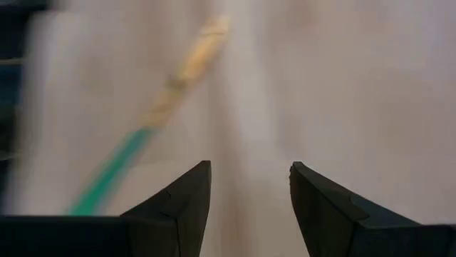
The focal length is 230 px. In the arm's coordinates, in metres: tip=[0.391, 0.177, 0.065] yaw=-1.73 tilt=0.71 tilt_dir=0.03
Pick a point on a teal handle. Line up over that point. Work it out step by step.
Teal handle: at (95, 193)
Spot straight below the gripper: (258, 183)
Error right in the image: about -0.129 m
Error up in the image: about -0.008 m
Image right, in the arm's axes = (cos(yaw), sin(yaw)) = (cos(-1.73), sin(-1.73)) = (-0.159, -0.987)
Image up, in the arm's axes = (-sin(yaw), cos(yaw)) = (0.987, -0.159)
Move = error right * image right + error up * image up = -0.129 * (-0.159, -0.987) + (-0.008) * (0.987, -0.159) = (0.013, 0.129) m
New position = tip + move = (0.391, 0.177) + (0.013, 0.129) = (0.404, 0.306) m
Distance to move = sqrt(0.013^2 + 0.129^2) = 0.130 m
Lined up before moving (within 0.02 m)? 0.130 >= 0.02, so no
